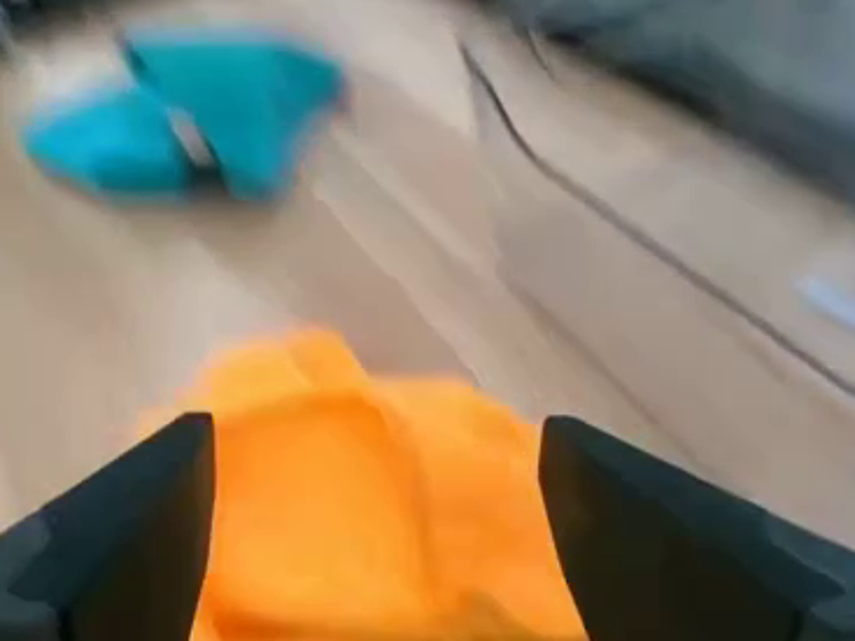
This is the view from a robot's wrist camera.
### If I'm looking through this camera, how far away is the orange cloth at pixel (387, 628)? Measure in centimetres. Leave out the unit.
22.2

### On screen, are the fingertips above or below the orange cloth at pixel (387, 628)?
above

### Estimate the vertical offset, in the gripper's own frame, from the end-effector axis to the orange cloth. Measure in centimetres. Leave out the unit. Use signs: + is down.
10.6

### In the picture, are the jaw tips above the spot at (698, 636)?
yes

